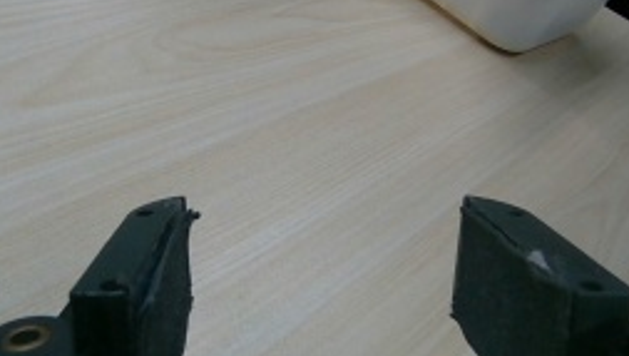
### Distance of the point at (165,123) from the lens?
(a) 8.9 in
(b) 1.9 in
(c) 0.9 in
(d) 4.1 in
(a) 8.9 in

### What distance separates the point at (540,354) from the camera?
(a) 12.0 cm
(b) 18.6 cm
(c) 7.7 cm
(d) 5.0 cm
(c) 7.7 cm

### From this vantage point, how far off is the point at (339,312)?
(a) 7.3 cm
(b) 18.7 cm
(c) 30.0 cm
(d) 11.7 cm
(b) 18.7 cm

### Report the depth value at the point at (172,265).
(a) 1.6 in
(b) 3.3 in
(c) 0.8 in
(b) 3.3 in

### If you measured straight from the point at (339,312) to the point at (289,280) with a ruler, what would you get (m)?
0.021 m

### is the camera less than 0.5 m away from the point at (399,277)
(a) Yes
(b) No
(a) Yes

